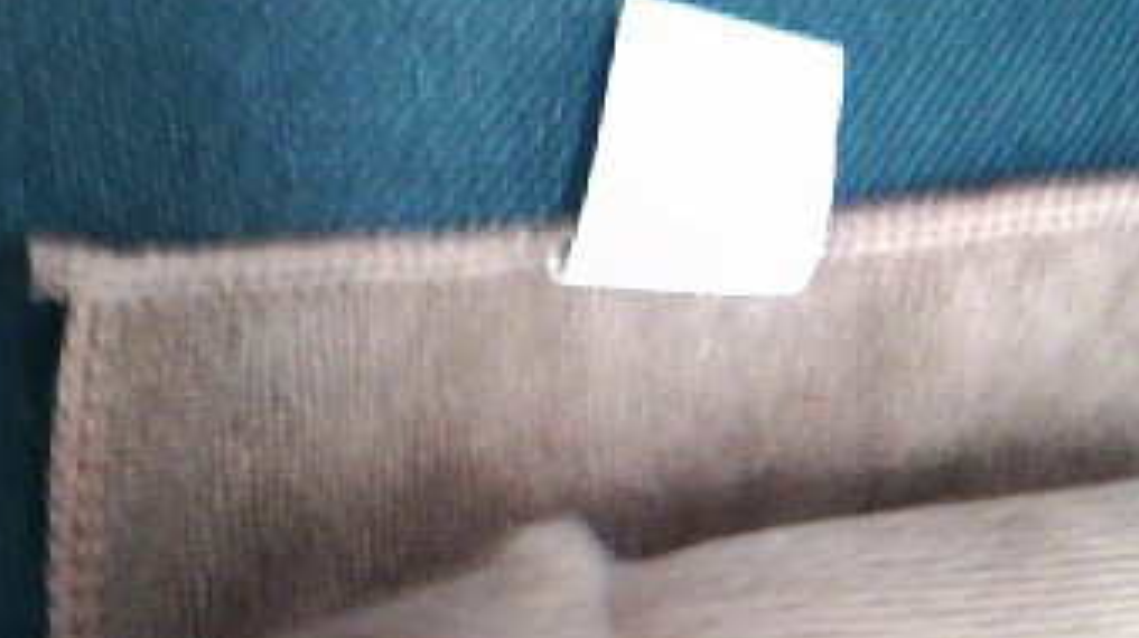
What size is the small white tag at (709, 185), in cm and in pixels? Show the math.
True size: about 3.2 cm
Edges: (687, 289), (746, 20)
Size in the image = sqrt((746 - 687)^2 + (289 - 20)^2) = 275 px
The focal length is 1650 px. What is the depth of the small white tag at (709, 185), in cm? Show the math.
Distance = focal length * true size / size in the image = 1650 * 3.2 / 275 = 19.2 cm
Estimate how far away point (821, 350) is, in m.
0.19
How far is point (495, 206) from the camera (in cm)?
17.9
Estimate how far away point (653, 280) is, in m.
0.18
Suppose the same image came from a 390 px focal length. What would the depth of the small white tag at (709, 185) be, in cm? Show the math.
Distance = focal length * true size / size in the image = 390 * 3.2 / 275 = 4.5 cm
